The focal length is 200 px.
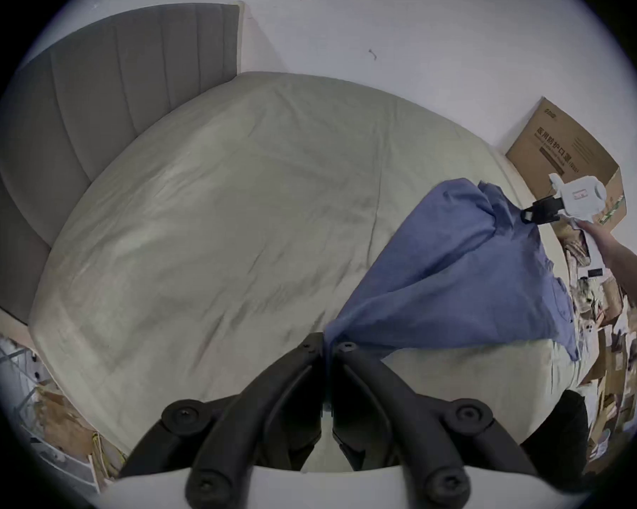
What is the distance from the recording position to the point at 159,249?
180mm

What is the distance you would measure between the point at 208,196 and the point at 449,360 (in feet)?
1.173

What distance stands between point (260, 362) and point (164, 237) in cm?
17.5

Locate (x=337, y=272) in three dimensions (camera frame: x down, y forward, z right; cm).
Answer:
(1.8, 20.0, 1.9)

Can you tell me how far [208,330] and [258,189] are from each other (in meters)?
0.176

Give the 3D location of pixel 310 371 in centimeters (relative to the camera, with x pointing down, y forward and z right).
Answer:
(5.0, 7.7, -0.4)

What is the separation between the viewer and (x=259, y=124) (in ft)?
1.104

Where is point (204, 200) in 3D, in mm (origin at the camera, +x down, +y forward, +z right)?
(-68, 223, -144)

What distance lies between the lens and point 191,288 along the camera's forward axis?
0.167 metres

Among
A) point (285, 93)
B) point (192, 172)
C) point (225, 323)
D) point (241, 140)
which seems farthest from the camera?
point (285, 93)

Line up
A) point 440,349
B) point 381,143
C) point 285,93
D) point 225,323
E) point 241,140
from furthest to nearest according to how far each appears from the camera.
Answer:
point 285,93, point 381,143, point 241,140, point 440,349, point 225,323

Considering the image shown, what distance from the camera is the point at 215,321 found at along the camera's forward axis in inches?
6.16

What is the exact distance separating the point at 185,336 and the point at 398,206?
0.300 metres

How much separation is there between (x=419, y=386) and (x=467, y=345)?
0.299 feet

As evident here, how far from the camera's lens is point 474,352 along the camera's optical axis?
183 millimetres

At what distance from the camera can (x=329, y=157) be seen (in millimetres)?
300

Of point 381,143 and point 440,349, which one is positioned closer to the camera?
point 440,349

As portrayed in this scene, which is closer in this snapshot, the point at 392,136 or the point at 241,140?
the point at 241,140

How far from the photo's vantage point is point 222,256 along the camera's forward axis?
190 millimetres

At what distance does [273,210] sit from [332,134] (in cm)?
23.1

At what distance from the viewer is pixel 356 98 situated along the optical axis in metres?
0.520

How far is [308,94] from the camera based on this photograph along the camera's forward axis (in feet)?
1.564
